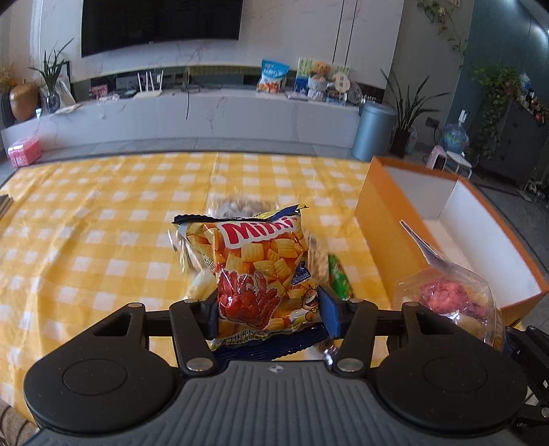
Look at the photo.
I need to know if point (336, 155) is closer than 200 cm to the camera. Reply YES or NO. YES
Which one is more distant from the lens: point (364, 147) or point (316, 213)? Point (364, 147)
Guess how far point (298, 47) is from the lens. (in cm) 149 cm
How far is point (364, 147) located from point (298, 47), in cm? 87 cm
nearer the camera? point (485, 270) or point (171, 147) Point (485, 270)
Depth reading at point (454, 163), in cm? 169 cm
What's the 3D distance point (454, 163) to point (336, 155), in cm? 108 cm
